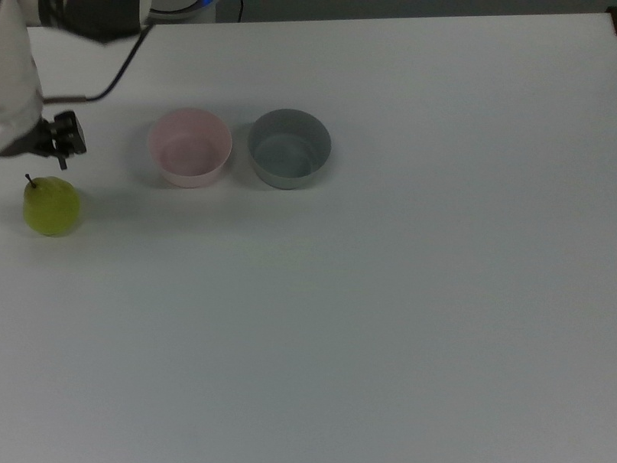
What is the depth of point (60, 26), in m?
0.586
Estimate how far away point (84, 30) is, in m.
0.578
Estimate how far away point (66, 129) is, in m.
0.727
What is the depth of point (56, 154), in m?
0.773
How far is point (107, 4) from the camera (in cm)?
55.1
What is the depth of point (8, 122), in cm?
61.1
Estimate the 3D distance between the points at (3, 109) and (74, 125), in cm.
15.5
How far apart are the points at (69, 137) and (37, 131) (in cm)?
4.9
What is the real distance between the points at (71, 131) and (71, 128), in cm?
0.3
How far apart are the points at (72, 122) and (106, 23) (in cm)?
18.7
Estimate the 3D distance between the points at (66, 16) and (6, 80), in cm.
7.5
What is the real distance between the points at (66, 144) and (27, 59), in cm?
22.0
